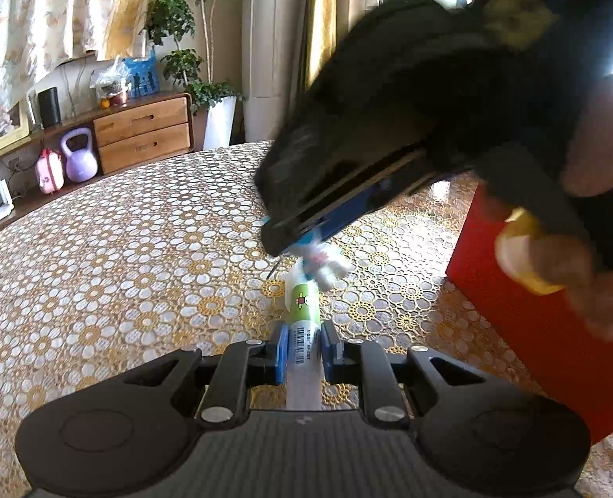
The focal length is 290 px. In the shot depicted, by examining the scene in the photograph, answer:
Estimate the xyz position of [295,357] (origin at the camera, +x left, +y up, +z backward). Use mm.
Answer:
(5, -48, -124)

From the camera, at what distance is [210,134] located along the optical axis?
1.48 meters

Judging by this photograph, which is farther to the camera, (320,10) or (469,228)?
(320,10)

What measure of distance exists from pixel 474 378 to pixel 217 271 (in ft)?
0.66

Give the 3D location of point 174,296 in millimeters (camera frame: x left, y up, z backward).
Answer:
(98, -35, -202)

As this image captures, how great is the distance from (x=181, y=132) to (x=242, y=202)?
130.3 centimetres

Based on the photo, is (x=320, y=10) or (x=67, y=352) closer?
(x=67, y=352)

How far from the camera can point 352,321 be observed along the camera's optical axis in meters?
0.20

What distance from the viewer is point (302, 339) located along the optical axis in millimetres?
131

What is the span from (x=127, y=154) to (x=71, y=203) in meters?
1.12

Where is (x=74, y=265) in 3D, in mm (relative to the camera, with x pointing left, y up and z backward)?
(223, -14, -218)

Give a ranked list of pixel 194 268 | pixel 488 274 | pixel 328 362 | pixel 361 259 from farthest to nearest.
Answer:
pixel 361 259
pixel 194 268
pixel 488 274
pixel 328 362

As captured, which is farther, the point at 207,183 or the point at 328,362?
the point at 207,183

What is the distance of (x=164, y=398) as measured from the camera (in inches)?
2.36

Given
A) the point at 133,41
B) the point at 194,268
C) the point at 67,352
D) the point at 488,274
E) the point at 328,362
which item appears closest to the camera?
the point at 328,362

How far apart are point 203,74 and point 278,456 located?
178.1cm

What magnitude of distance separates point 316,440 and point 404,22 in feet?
0.27

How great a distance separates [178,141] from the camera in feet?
4.48

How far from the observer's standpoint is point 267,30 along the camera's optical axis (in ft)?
4.19

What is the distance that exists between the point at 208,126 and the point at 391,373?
5.361ft

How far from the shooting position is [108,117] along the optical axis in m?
1.04

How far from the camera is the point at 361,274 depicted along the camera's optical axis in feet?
0.77

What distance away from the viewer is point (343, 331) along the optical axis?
0.616ft
